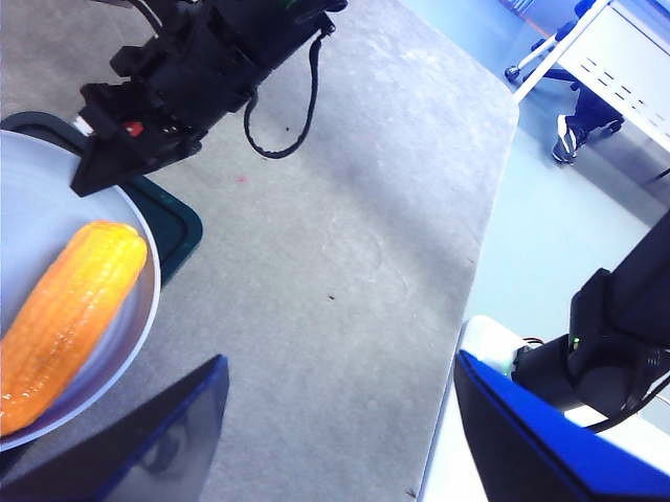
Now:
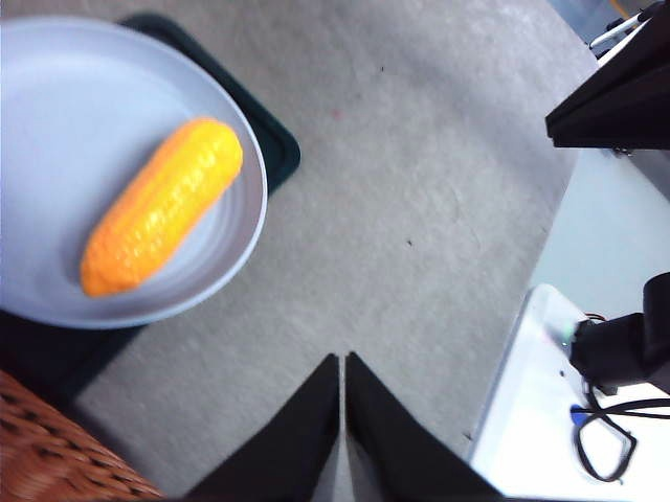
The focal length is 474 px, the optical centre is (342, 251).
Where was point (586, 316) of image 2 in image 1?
[525, 341]
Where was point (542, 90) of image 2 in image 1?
[455, 125]
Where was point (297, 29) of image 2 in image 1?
hidden
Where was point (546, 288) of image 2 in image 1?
[481, 319]
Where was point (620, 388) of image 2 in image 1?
[566, 413]
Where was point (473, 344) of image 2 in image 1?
[409, 392]
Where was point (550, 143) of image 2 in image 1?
[468, 175]
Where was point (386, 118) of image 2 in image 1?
[295, 176]
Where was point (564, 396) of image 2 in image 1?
hidden
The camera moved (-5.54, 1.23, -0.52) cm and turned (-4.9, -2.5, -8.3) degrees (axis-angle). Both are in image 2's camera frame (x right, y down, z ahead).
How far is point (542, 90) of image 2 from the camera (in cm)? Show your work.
In image 1: (455, 125)
Lens distortion: small
Corrected for the turn = (455, 125) rotated by (4.9, 2.5, 8.3) degrees = (501, 99)
Shift in x = 501 - 542 = -41 px
Pixels from centre = 501 - 342 = 159 px
Depth = (focal length * move right - pixels from centre * move ahead) / shift = (474 * (-5.54) - 159 * (-0.52)) / (-41) = (-2625.96 - (-82.68)) / (-41) = -2543.28 / (-41) = 62.0 cm
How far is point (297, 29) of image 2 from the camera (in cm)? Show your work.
In image 1: hidden, so can't triangulate
Depth by eye ~ 45.5 cm
